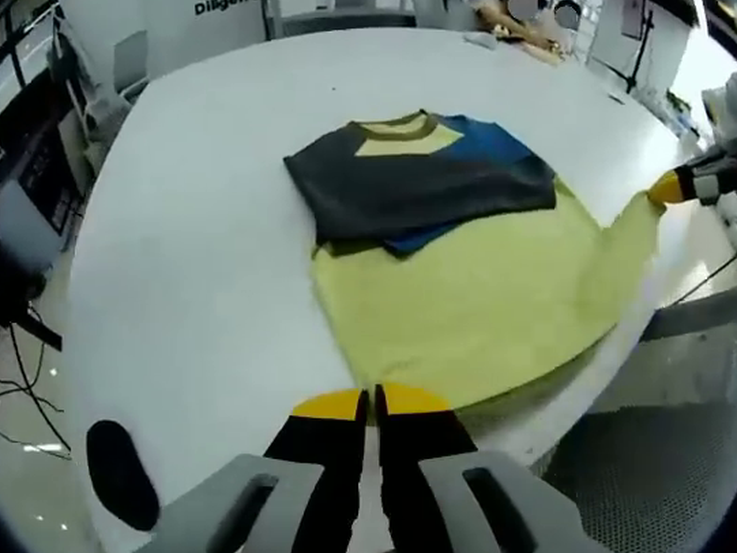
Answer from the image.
Input: Say the depth of point 541,380. I need it in centimetres. No need to be exact.
Output: 20 centimeters
Input: Say the depth of point 331,275. I need it in centimetres. No need to be exact.
Output: 25 centimeters
Input: Say the depth of point 548,245. I need it in centimetres. No need to be exact.
Output: 28 centimeters
Input: Say the depth of point 540,308. I need it in centimetres. No need to be exact.
Output: 24 centimeters
